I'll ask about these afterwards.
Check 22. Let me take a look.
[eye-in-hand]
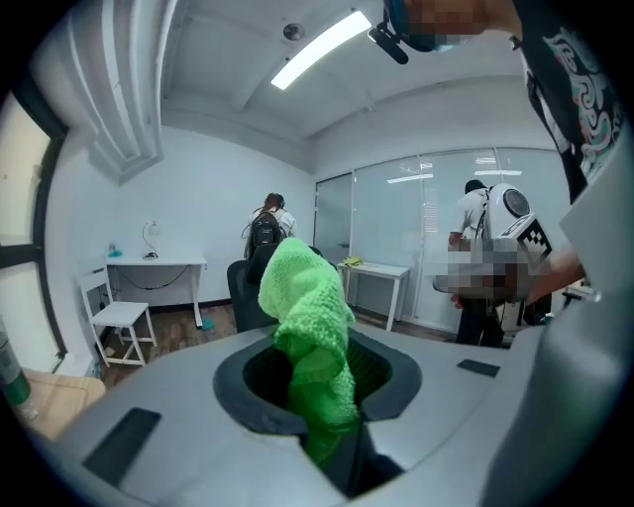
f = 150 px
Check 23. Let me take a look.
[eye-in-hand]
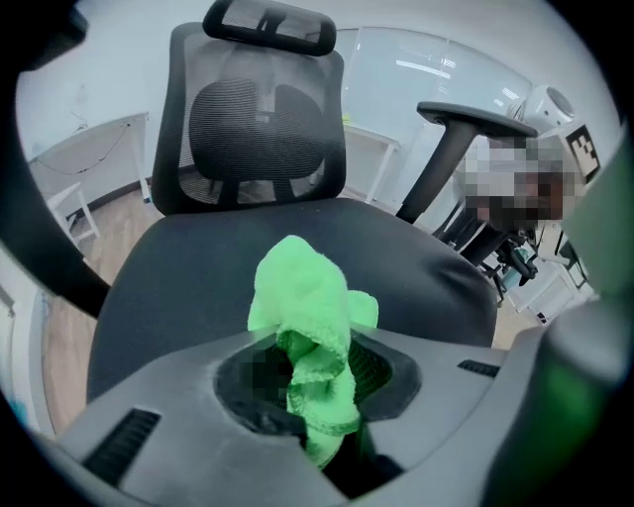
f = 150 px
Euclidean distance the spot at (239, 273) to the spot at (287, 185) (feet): 1
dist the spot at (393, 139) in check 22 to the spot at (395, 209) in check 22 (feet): 4
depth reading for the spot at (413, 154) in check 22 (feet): 6
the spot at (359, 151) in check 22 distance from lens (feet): 8
